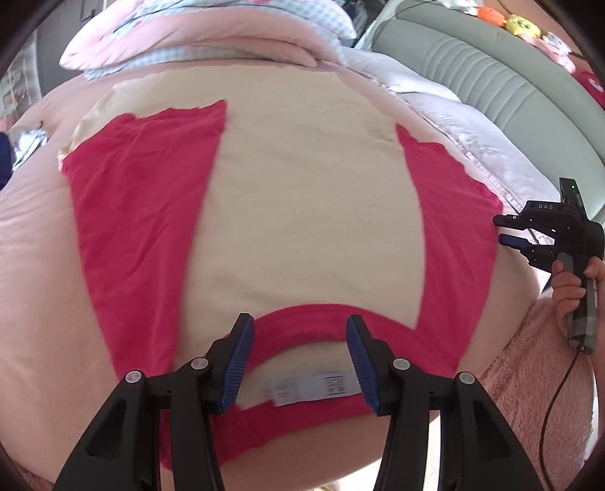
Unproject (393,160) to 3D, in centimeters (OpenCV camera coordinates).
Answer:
(12.1, -12.6, 26.8)

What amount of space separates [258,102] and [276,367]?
13.86 inches

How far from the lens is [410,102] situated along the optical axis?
1.645 feet

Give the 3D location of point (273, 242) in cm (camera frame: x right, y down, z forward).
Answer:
(-1.9, -1.1, 17.0)

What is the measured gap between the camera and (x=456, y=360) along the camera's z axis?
0.143 m

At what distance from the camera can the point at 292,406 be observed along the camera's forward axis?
0.355 ft

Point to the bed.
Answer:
(34,272)

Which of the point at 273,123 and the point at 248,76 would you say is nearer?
the point at 273,123

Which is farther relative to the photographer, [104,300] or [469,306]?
[469,306]

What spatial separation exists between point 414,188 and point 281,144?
16.1 centimetres

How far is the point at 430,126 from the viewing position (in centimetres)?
44.3

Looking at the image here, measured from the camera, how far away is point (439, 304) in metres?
0.165

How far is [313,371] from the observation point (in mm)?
122

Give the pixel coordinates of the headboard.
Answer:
[491, 87]

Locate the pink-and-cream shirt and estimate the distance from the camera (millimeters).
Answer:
[295,211], 189 millimeters

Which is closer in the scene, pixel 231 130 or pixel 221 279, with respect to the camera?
pixel 221 279

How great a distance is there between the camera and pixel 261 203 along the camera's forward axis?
0.613 feet

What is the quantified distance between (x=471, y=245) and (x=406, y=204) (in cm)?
9.5

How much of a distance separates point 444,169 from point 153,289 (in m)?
0.396

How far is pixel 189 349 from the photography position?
11.9cm
